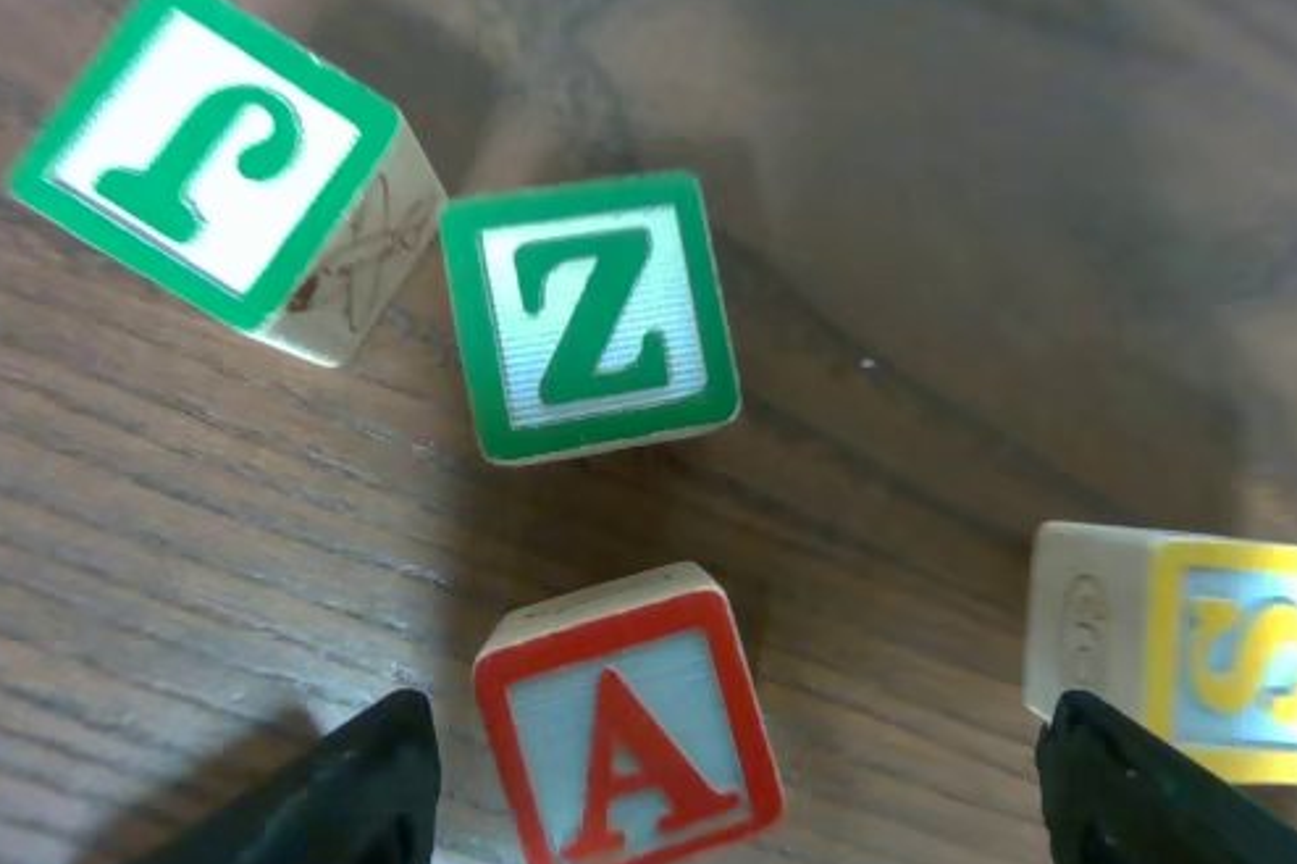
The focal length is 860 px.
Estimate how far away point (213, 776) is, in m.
0.115
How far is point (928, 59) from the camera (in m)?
0.135
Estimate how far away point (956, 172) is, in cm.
13.5
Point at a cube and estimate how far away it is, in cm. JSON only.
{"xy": [1203, 626], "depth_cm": 10.5}
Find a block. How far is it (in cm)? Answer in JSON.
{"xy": [221, 164], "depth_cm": 9.0}
